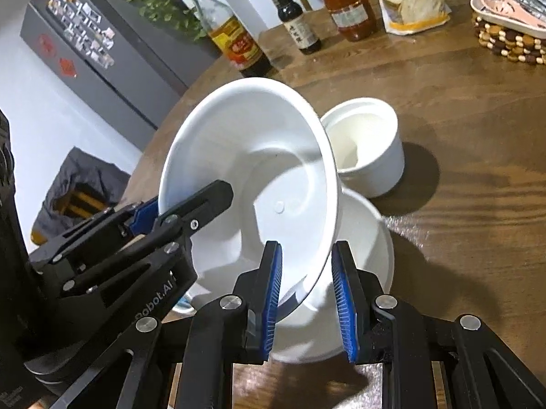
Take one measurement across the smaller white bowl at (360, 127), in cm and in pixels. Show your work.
Physical size ≈ 9.5 cm
Opposite edges: (352, 99), (383, 193)
Apparent size = √((383 - 352)² + (193 - 99)²) = 99 px
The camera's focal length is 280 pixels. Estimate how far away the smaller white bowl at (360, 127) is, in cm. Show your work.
Distance = focal length × physical size / apparent size = 280 × 9.5 / 99 = 26.9 cm
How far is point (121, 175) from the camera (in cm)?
102.5
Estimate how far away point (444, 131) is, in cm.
26.6
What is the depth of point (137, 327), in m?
0.06
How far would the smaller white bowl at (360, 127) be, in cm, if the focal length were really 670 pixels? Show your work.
Distance = focal length × physical size / apparent size = 670 × 9.5 / 99 = 64.3 cm
